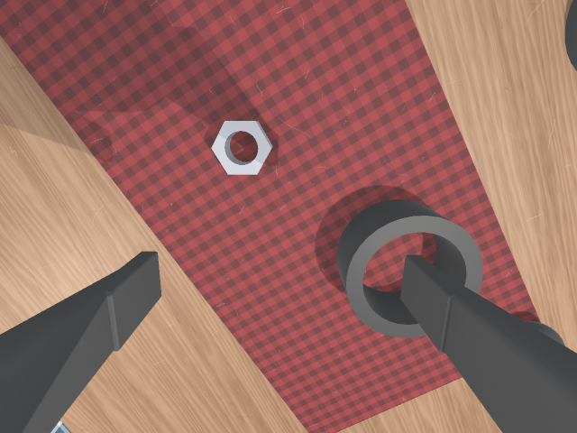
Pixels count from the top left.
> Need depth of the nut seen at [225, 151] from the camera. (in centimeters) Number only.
22.6
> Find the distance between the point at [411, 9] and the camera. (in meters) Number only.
0.215
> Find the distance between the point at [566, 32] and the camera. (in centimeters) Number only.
21.8
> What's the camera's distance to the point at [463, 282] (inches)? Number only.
8.9
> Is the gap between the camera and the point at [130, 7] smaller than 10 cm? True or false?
false
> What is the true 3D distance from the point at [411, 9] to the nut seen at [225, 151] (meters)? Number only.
0.167
